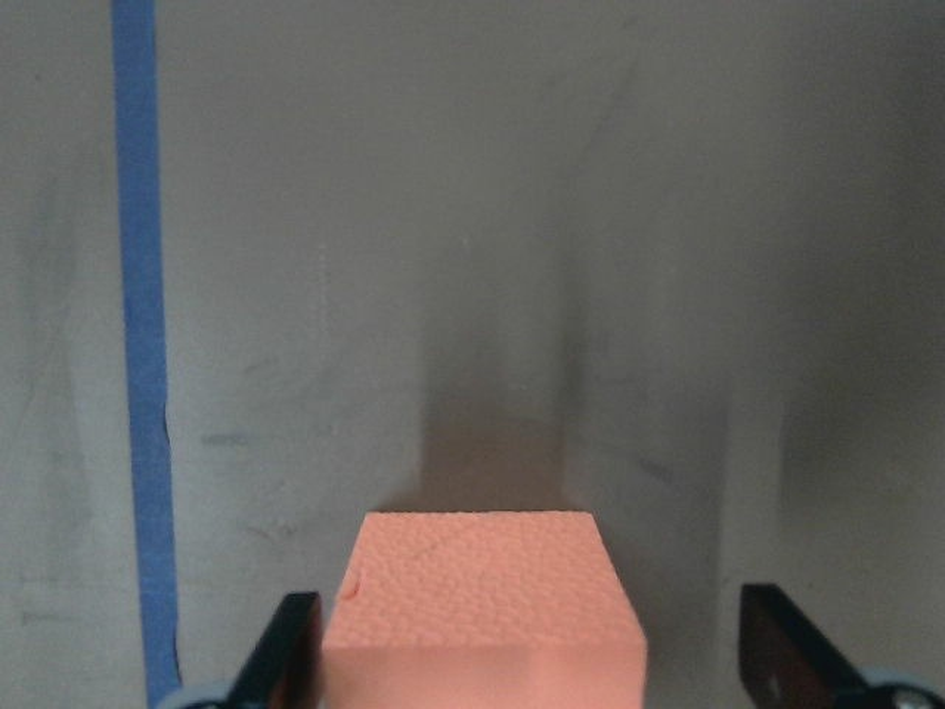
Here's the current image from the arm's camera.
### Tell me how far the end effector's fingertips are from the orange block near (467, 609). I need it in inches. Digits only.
1.4

